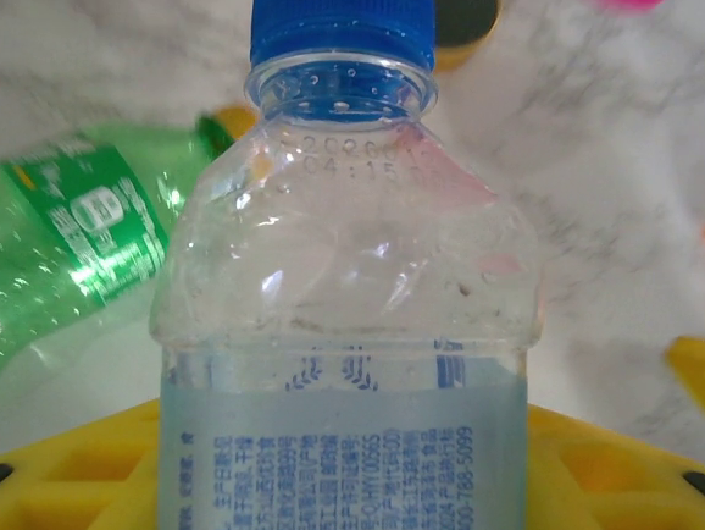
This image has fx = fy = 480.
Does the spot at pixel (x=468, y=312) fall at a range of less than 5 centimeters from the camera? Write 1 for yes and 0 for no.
0
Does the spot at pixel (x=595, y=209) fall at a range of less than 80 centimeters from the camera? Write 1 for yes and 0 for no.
1
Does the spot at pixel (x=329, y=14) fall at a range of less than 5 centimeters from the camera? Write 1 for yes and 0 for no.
0
